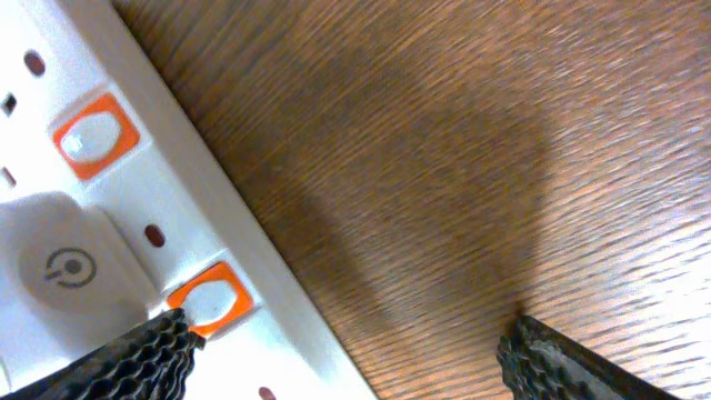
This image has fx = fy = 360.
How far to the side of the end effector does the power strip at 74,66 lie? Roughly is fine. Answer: left 0.07 m
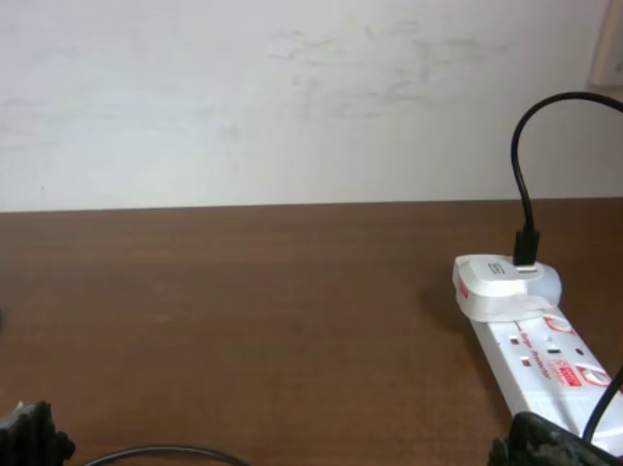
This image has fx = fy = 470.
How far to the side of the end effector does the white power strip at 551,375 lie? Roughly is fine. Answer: right 0.17 m
